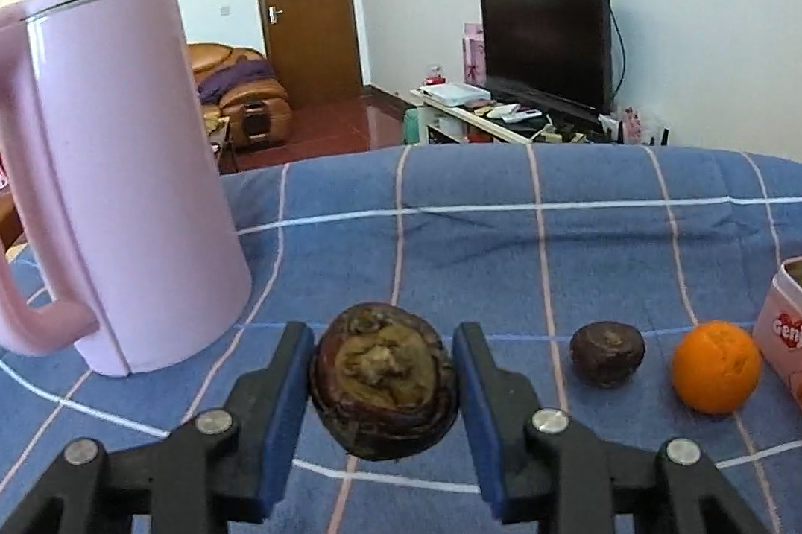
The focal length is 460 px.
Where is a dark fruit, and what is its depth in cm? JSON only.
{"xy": [380, 374], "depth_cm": 10.1}
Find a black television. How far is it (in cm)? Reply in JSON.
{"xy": [545, 35], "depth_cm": 155.1}
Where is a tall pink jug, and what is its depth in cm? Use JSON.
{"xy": [82, 68], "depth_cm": 16.7}
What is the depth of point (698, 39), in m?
1.057
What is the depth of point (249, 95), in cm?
299.5
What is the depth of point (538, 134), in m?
1.480
